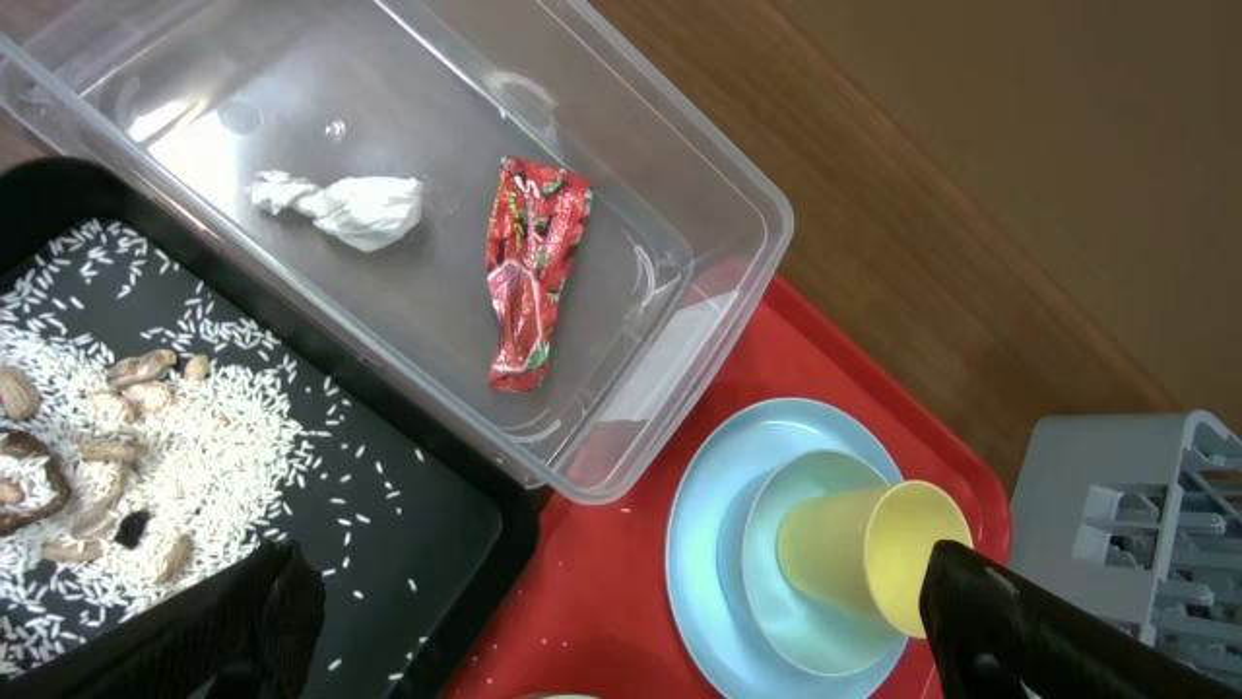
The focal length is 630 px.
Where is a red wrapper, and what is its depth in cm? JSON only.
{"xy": [540, 210], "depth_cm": 35.8}
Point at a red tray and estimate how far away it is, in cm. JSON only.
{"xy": [579, 639], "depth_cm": 33.2}
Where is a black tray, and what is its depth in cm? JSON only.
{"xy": [455, 544], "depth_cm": 31.8}
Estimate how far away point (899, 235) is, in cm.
49.4
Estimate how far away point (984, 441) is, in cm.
48.2
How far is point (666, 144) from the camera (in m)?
0.33
